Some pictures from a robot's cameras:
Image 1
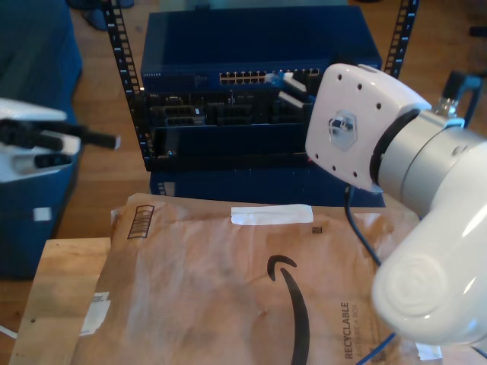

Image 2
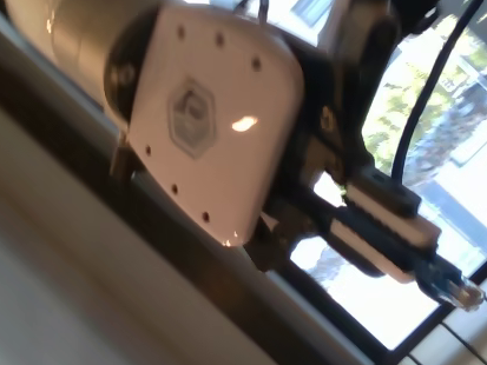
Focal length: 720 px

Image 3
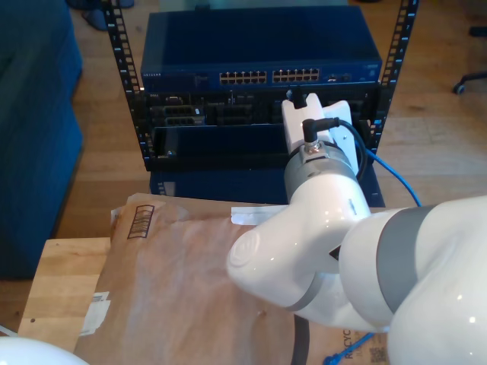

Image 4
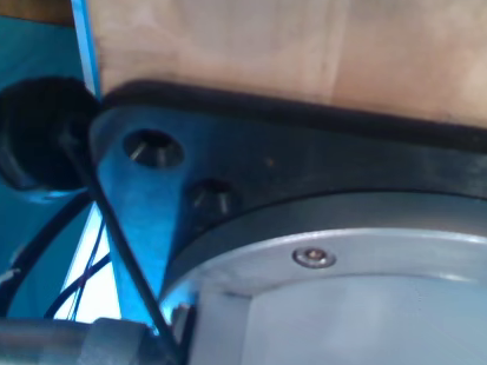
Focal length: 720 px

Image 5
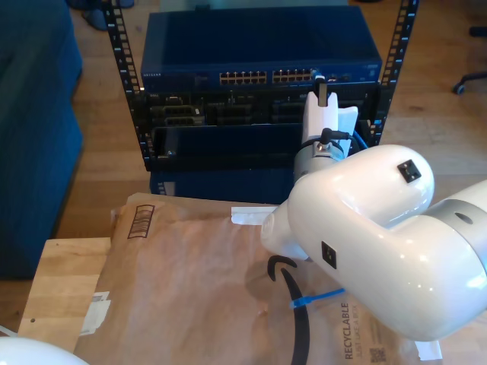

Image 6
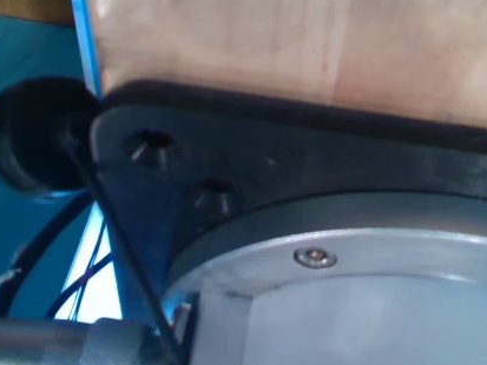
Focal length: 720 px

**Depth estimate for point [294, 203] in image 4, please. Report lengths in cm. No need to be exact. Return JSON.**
{"answer_cm": 14}

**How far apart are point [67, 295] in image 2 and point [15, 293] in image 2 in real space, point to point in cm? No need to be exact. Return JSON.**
{"answer_cm": 17}

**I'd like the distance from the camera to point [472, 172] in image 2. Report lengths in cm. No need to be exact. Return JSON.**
{"answer_cm": 298}

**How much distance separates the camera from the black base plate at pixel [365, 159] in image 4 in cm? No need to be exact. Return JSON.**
{"answer_cm": 13}

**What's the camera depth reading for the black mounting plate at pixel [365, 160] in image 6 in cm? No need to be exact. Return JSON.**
{"answer_cm": 13}

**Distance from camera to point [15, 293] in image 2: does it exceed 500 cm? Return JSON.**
{"answer": false}

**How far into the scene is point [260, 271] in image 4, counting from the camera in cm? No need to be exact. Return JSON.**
{"answer_cm": 15}

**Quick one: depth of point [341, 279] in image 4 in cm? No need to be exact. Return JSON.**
{"answer_cm": 14}

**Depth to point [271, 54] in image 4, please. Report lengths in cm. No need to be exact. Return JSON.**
{"answer_cm": 12}

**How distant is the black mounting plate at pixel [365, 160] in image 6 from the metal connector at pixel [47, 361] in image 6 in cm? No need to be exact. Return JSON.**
{"answer_cm": 8}

